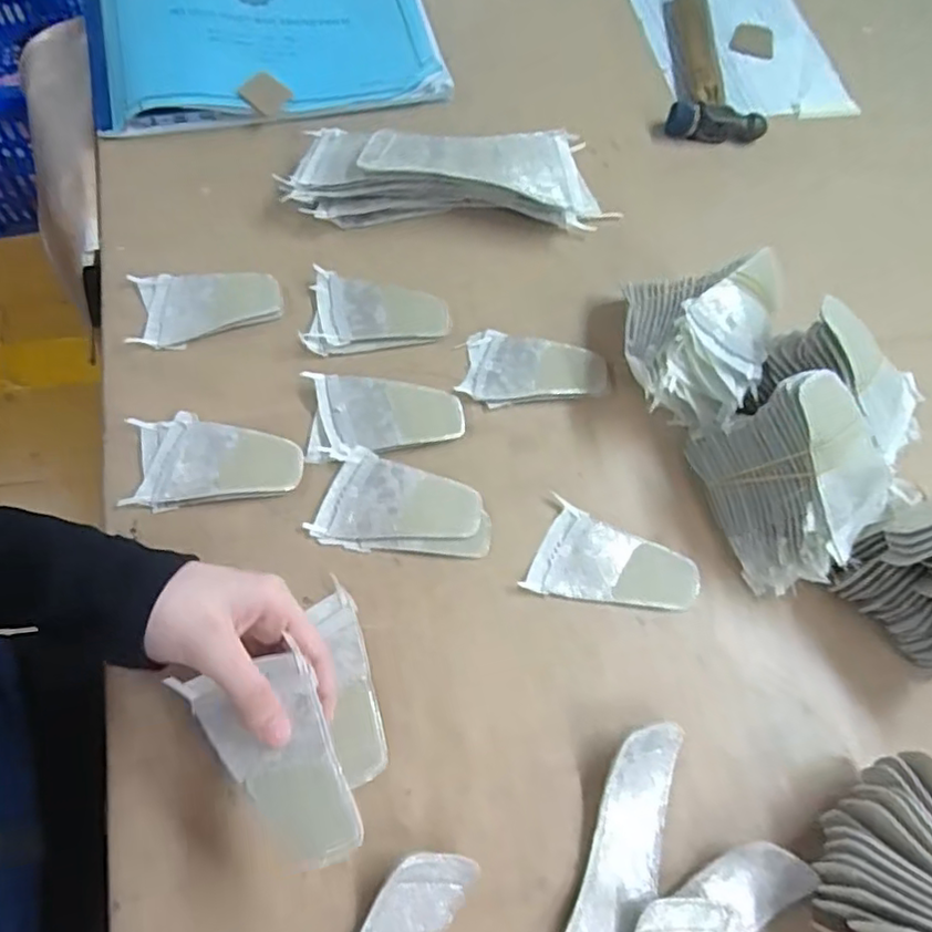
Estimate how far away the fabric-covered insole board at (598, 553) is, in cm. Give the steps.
Edge pixels: (541, 541), (696, 600)
Real size ≈ 10.0 cm
Size in pixels = sqrt((696 - 541)^2 + (600 - 541)^2) = 166 px
Focal length ≈ 700 px
Distance = focal length * real size / size in pixels = 700 * 10.0 / 166 = 42.2 cm
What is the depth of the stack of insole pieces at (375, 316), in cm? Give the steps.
Edge pixels: (310, 290), (451, 326)
Real size ≈ 10.3 cm
Size in pixels = sqrt((451 - 310)^2 + (326 - 290)^2) = 146 px
Distance = focal length * real size / size in pixels = 700 * 10.3 / 146 = 49.4 cm
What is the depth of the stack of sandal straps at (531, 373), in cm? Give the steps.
Edge pixels: (466, 358), (608, 384)
Real size ≈ 9.9 cm
Size in pixels = sqrt((608 - 466)^2 + (384 - 358)^2) = 144 px
Distance = focal length * real size / size in pixels = 700 * 9.9 / 144 = 48.1 cm
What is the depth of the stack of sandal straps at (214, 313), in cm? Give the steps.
Edge pixels: (145, 312), (283, 310)
Real size ≈ 9.8 cm
Size in pixels = sqrt((283 - 145)^2 + (312 - 310)^2) = 138 px
Distance = focal length * real size / size in pixels = 700 * 9.8 / 138 = 49.7 cm
